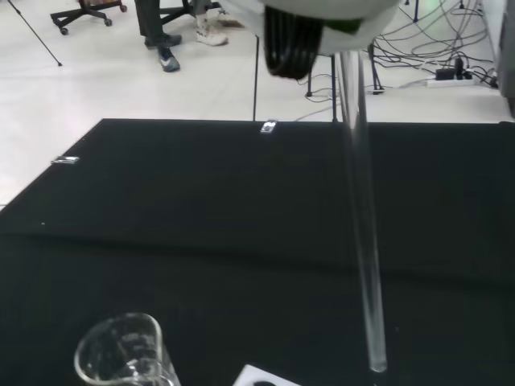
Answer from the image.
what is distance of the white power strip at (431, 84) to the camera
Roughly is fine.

roughly 104 inches

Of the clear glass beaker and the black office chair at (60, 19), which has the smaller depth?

the clear glass beaker

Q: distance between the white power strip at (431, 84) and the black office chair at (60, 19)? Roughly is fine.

roughly 128 inches

